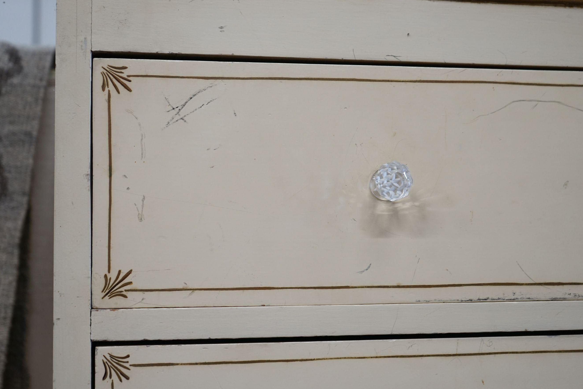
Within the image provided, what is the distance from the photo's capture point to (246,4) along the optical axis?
0.38 m

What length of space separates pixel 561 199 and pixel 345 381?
0.31 meters

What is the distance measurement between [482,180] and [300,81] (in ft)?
0.74

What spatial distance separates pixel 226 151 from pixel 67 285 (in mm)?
207

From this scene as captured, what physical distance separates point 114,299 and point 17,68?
0.53 m

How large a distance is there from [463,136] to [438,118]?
0.03 m

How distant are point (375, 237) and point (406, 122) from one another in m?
0.13

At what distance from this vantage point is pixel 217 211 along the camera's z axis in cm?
38

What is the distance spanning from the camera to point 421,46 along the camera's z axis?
15.3 inches

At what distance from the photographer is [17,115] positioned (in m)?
0.66

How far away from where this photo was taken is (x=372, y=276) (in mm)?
394

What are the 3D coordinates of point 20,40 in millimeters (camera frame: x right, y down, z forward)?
(-565, -323, 777)

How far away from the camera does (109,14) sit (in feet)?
1.22

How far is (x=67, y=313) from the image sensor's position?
38 cm

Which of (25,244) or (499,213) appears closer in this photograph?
(499,213)

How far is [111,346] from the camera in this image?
1.27ft

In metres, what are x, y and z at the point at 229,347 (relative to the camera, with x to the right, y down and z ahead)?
(-0.06, 0.16, 0.39)

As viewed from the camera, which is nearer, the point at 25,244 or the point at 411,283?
the point at 411,283

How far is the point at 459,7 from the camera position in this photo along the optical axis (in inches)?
15.3

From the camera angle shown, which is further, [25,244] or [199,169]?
[25,244]

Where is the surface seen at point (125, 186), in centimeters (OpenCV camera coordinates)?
(-17, -1, 38)
